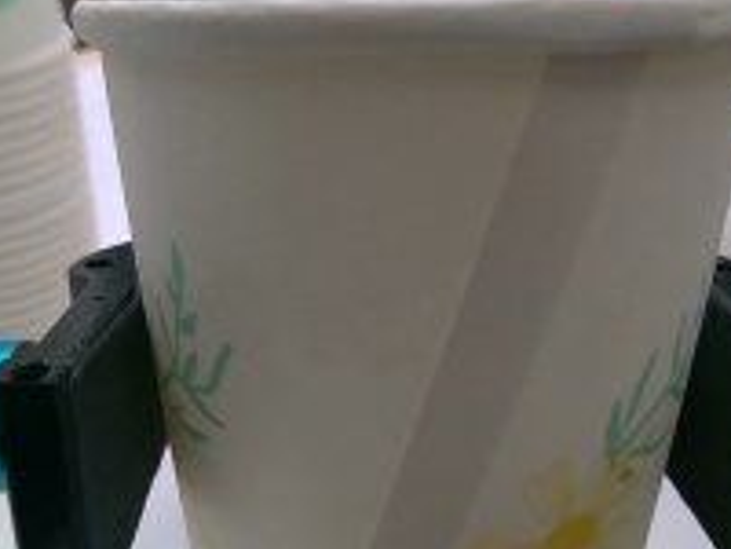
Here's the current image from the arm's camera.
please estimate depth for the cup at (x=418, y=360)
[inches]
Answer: 2.6 inches
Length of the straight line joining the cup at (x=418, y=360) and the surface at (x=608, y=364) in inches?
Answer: 0.7 inches
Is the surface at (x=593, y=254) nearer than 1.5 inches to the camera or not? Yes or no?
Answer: no
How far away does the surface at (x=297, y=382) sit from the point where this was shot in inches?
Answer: 2.8 inches
